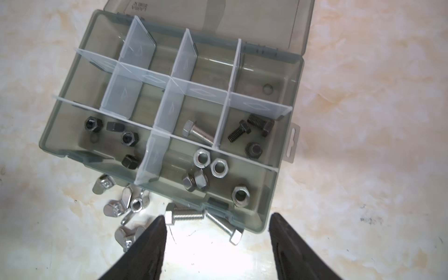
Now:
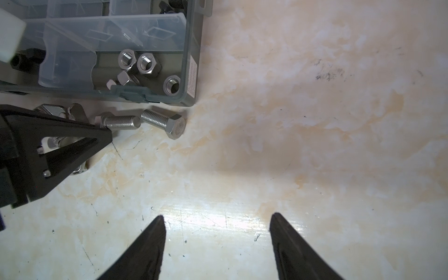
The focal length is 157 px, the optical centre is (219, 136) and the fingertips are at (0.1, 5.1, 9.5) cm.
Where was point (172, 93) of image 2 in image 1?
[239, 202]
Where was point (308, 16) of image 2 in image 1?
[359, 167]
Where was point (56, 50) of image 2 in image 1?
[151, 150]
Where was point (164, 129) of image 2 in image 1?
[227, 233]
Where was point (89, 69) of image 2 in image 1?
[163, 152]
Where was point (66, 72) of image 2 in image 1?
[150, 165]
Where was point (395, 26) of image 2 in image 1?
[427, 195]
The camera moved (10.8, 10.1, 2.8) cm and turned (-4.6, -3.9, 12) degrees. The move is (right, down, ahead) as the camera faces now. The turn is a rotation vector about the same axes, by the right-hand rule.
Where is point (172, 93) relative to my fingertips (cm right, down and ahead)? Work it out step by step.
In image 1: (239, 202)
Lens distortion: small
With the camera's turn undone = (239, 202) rotated by (4.6, 3.9, -12) degrees = (261, 182)
Shift in x = 261 - 172 = 89 px
Pixels from centre = 261 - 219 = 42 px
Depth = (focal length * move right - pixels from centre * move ahead) / shift = (157 * 10.8 - 42 * 2.8) / 89 = (1695.6 - 117.6) / 89 = 1578 / 89 = 17.7 cm
Right of the camera: about -5.3 cm
Down from the camera: about -4.5 cm
Offset = (right, down, depth) - fingertips = (-5.3, -4.5, 17.7) - (0.1, 5.1, 9.5) = (-5.4, -9.6, 8.2) cm
Would closing now pinch that exact spot? no
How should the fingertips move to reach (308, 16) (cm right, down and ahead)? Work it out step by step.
In image 1: (359, 167)
Lens distortion: small, but non-square pixels can throw off triangulation
Depth: about 17.2 cm
Right of the camera: about 9.8 cm
Down from the camera: about -12.3 cm
Offset = (right, down, depth) - fingertips = (9.8, -12.3, 17.2) - (0.1, 5.1, 9.5) = (9.7, -17.4, 7.7) cm
Would closing now pinch that exact spot? no
